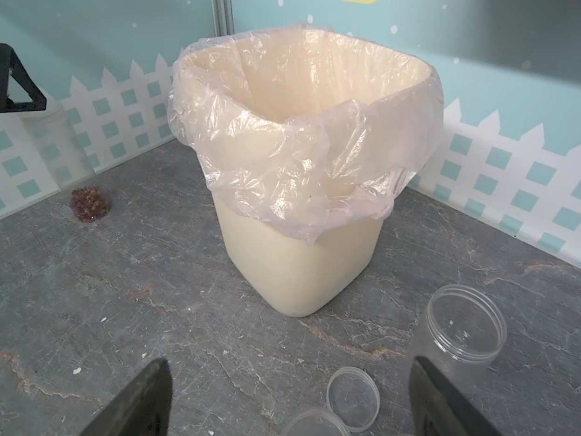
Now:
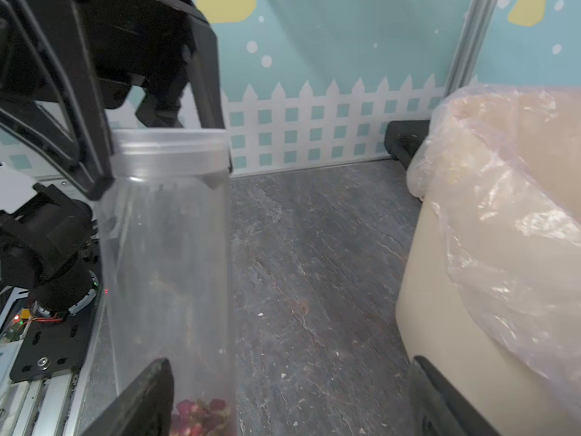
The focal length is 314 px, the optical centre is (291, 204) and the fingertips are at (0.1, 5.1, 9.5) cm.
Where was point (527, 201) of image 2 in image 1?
[229, 114]
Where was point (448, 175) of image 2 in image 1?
[190, 117]
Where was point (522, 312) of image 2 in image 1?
[248, 189]
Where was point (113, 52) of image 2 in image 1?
out of view
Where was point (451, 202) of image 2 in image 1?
[197, 136]
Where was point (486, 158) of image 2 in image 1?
[204, 93]
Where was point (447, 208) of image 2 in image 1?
[197, 142]
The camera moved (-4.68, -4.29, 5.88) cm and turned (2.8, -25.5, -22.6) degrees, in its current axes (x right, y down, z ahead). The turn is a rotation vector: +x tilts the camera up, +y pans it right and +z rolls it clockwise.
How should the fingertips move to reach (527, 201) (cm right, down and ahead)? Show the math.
Match in image 1: (229, 114)
Lens distortion: small
With the camera's turn undone = (229, 114) rotated by (-2.8, 25.5, 22.6) degrees = (405, 138)
Parallax in x = 405 - 527 = -122 px
Pixels from centre = 405 - 291 = 114 px
Depth = (focal length * move right - pixels from centre * move ahead) / parallax = (314 * (-4.68) - 114 * 5.88) / (-122) = (-1469.52 - 670.32) / (-122) = -2139.84 / (-122) = 17.5 cm
Right of the camera = (x - centre x) * depth / focal length = (527 - 291) * 17.5 / 314 = 13.2 cm
Down from the camera = (y - centre y) * depth / focal length = (201 - 204) * 17.5 / 314 = -0.2 cm
From the fingertips = (right, down, depth) - fingertips = (13.2, -0.2, 17.5) - (0.1, 5.1, 9.5) = (13.1, -5.3, 8.0) cm
Between the fingers? no
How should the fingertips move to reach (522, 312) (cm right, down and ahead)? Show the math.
Match in image 1: (248, 189)
Lens distortion: small
With the camera's turn undone = (248, 189) rotated by (-2.8, 25.5, 22.6) degrees = (394, 216)
Parallax in x = 394 - 522 = -128 px
Pixels from centre = 394 - 291 = 103 px
Depth = (focal length * move right - pixels from centre * move ahead) / parallax = (314 * (-4.68) - 103 * 5.88) / (-128) = (-1469.52 - 605.64) / (-128) = -2075.16 / (-128) = 16.2 cm
Right of the camera ~ 12.0 cm
Down from the camera ~ 5.2 cm
From the fingertips = (right, down, depth) - fingertips = (12.0, 5.2, 16.2) - (0.1, 5.1, 9.5) = (11.9, 0.1, 6.7) cm
Between the fingers? no
